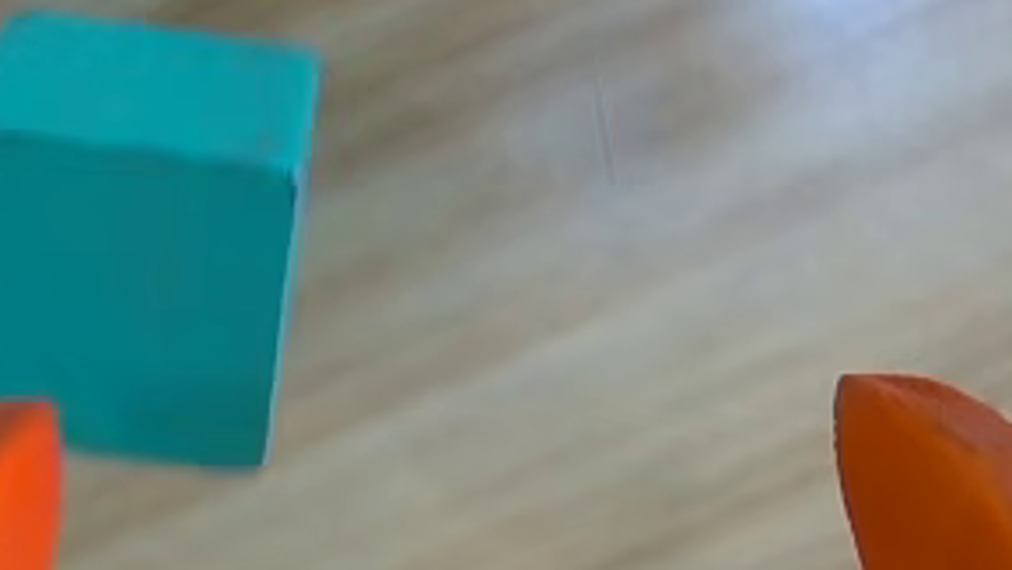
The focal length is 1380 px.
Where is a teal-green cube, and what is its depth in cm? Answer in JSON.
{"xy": [113, 162], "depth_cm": 14.3}
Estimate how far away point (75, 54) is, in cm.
16.5
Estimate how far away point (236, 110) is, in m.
0.155
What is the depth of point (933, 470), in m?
0.116
